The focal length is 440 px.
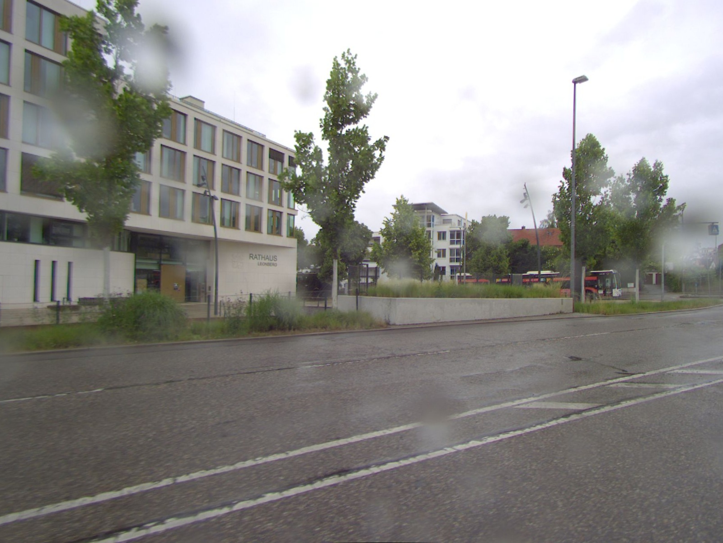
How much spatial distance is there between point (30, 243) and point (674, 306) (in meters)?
39.2

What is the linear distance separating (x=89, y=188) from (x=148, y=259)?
3508 cm

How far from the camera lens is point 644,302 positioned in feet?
71.2

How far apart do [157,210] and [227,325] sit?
32.2 meters

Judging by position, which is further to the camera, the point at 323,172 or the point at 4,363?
the point at 323,172

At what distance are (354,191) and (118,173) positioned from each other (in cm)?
565

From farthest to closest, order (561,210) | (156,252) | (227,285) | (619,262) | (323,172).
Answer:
(619,262)
(227,285)
(156,252)
(561,210)
(323,172)

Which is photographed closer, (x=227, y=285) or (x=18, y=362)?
(x=18, y=362)

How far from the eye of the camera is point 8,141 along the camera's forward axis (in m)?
29.7

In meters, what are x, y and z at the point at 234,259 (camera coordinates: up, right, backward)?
(1.26, -13.42, -48.22)

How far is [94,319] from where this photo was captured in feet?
32.6

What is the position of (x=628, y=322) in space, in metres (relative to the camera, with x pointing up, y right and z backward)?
(-1.58, 8.63, -13.91)

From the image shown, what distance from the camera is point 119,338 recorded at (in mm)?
9611

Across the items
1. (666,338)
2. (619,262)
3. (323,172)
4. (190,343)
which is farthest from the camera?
(619,262)

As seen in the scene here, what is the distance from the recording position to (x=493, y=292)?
1554 centimetres

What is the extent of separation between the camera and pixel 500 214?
2562 inches

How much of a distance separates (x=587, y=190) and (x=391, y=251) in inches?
513

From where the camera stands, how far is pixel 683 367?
7028mm

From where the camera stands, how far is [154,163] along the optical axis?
126 feet

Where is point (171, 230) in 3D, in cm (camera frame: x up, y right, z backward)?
(355, -1720, -4135)

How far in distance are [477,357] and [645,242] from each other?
22.4 meters

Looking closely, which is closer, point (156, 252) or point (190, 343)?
point (190, 343)

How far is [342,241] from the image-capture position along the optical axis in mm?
12820
